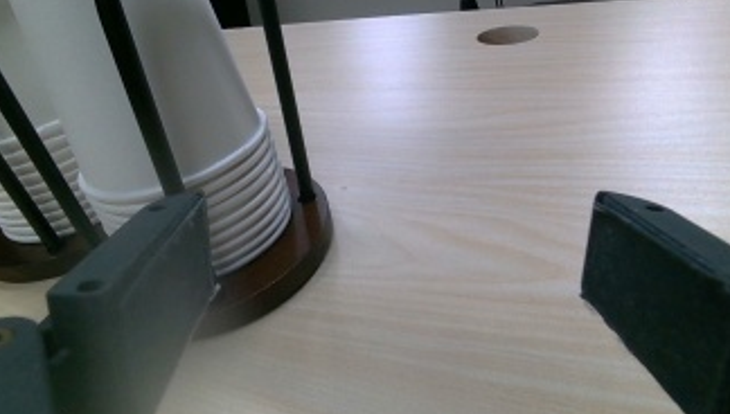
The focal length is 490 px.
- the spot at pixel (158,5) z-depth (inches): 5.7
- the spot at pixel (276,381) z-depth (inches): 6.3
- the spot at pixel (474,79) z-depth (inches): 13.2
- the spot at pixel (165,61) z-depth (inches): 5.9
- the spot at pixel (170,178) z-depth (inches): 5.9
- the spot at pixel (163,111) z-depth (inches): 6.1
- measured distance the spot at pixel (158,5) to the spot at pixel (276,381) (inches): 4.9
